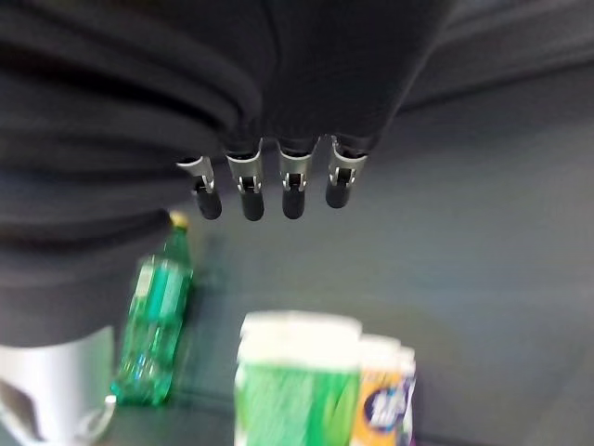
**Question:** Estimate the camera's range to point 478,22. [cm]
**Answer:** The camera is 27.9 centimeters from point 478,22.

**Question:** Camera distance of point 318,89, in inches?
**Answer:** About 2.7 inches from the camera.

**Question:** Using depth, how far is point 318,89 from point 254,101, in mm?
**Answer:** Best guess: 15 millimeters.

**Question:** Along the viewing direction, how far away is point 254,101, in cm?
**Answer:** Close to 6.7 centimeters.

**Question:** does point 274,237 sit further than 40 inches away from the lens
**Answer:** no

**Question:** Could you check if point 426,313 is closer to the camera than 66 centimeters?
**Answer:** yes

